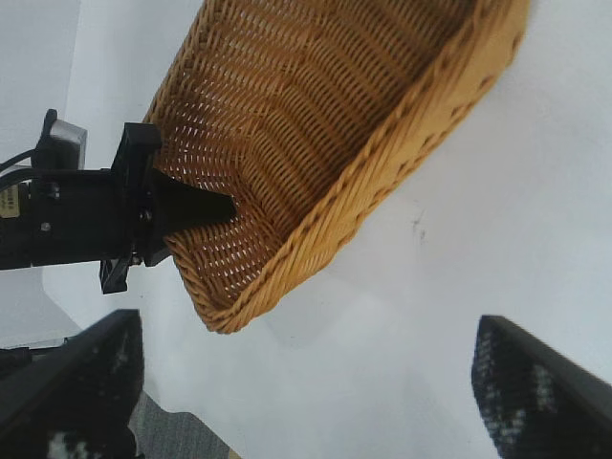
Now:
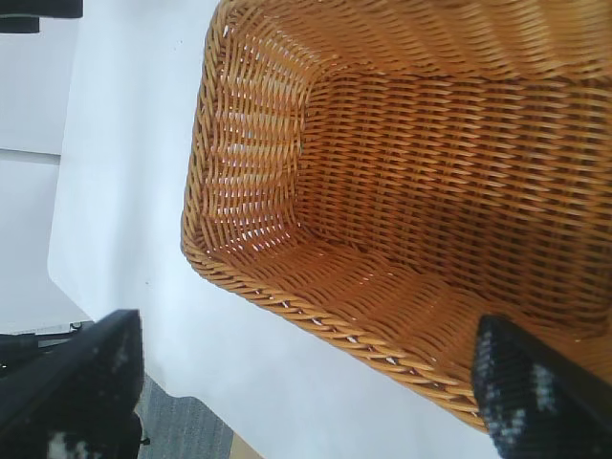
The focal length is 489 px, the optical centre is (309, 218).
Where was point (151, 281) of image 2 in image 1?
[147, 296]
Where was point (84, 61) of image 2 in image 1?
[81, 77]
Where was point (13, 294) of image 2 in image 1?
[8, 308]
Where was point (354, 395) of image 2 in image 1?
[350, 410]
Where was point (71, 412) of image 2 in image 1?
on the gripper
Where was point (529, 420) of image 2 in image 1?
on the gripper
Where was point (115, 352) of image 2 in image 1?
on the gripper
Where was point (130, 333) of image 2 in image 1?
on the gripper
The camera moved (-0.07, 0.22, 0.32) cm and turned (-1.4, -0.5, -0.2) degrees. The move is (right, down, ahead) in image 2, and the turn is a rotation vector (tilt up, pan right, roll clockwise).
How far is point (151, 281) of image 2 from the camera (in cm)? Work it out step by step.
Same point in image 1: (147, 296)
Lens distortion: small
Without the rotation = (147, 296) rotated by (1.4, 0.5, 0.2) degrees = (152, 283)
Disparity in y = 283 − 281 = 2 px, too small to triangulate
Estimated depth ≈ 51.2 cm
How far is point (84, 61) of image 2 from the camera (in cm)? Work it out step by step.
Same point in image 1: (81, 77)
Lens distortion: small
Without the rotation = (81, 77) rotated by (1.4, 0.5, 0.2) degrees = (85, 64)
Disparity in y = 64 − 61 = 3 px, too small to triangulate
Estimated depth ≈ 62.6 cm
